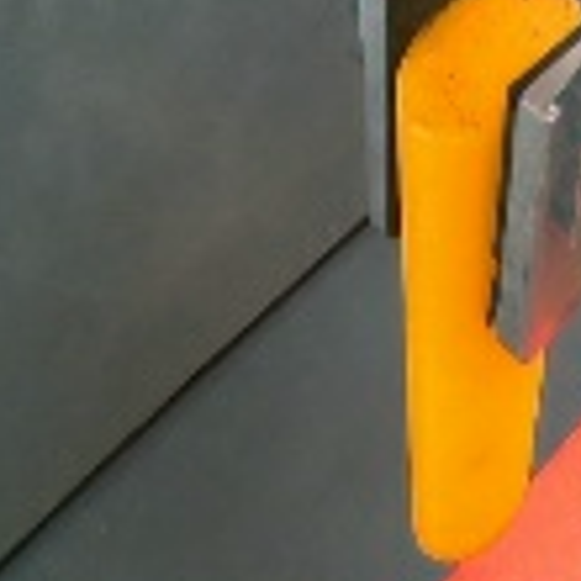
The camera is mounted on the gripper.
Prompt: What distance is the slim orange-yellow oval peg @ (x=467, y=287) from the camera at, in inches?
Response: 5.8 in.

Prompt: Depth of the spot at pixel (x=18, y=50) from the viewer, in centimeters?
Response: 42.9 cm.

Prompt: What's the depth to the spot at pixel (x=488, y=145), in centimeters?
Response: 13.0 cm.

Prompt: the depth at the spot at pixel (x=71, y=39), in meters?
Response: 0.439 m.

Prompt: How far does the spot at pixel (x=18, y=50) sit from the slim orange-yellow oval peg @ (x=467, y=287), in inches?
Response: 13.2 in.

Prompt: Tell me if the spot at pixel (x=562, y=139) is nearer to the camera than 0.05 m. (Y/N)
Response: N.

